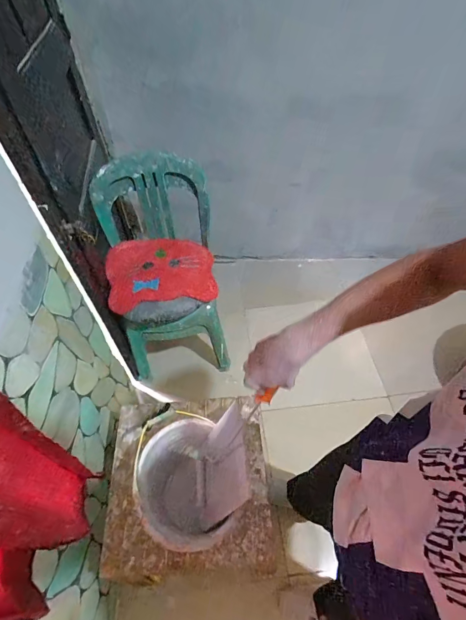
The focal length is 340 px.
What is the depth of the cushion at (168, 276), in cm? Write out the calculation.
Endpoints: (106, 277), (213, 261)
Physical size ≈ 40.8 cm
Size in pixels = √((213 - 106)² + (277 - 261)²) = 108 px
Depth = focal length × physical size / size in pixels = 340 × 40.8 / 108 = 128.4 cm
